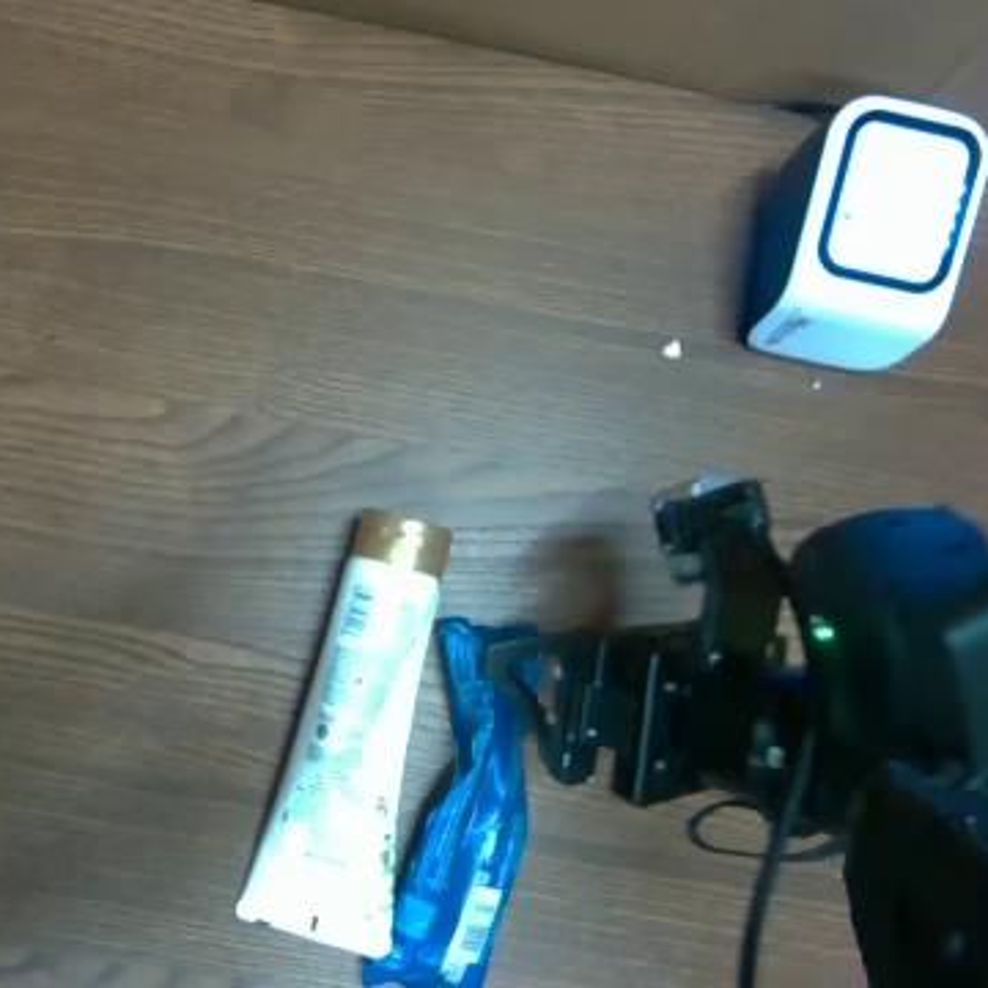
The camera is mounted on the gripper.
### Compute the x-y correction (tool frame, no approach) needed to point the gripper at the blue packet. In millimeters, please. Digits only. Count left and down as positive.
(-44, 284)

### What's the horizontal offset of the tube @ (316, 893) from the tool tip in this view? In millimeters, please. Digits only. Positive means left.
24

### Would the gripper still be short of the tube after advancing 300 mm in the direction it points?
no

